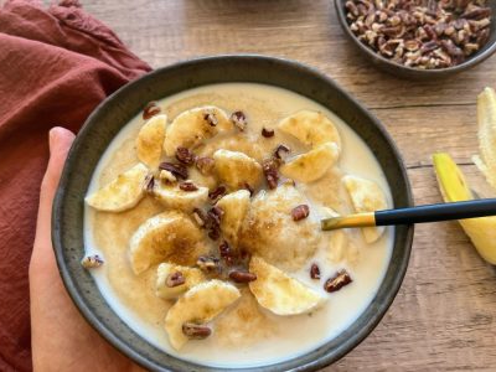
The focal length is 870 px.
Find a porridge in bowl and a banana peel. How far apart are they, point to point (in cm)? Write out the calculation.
Porridge in bowl: pixel (236, 225), depth ~ 38.2 cm
Banana peel: pixel (471, 226), depth ~ 41.6 cm
Difference in the image plane ~ 11.2 cm
Depth difference = 41.6 - 38.2 = 3.4 cm
Straight-line distance = sqrt(difference in the image plane**2 + depth difference**2) = sqrt(11.2**2 + 3.4**2) = 11.7 cm
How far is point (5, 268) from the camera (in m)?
0.407
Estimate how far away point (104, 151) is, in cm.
41.0
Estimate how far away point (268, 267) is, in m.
0.376
